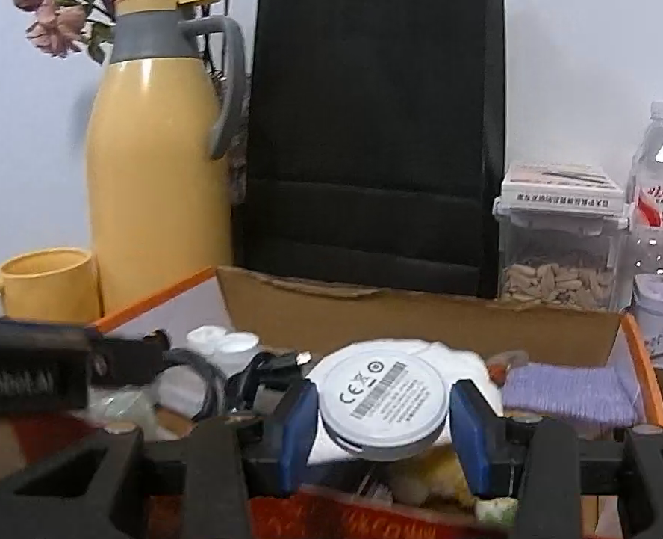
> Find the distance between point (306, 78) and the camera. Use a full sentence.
The camera is separated from point (306, 78) by 52.6 cm.
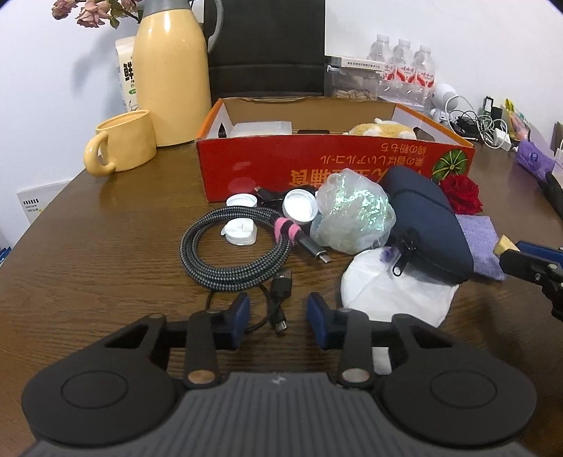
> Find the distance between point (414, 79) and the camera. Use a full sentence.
The camera is separated from point (414, 79) by 52.9 cm.
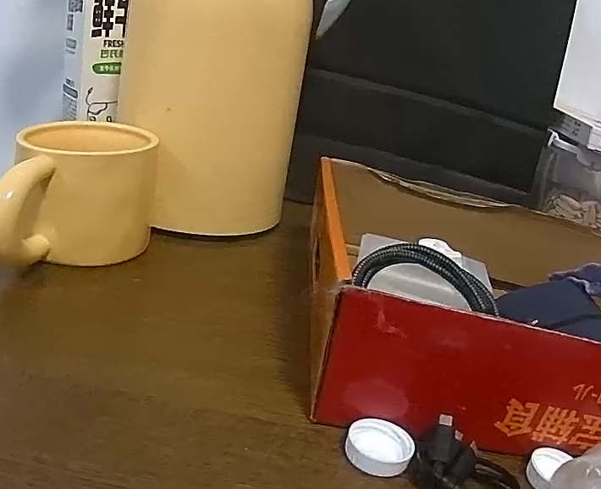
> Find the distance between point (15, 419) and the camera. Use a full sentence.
The camera is separated from point (15, 419) by 24.0 cm.
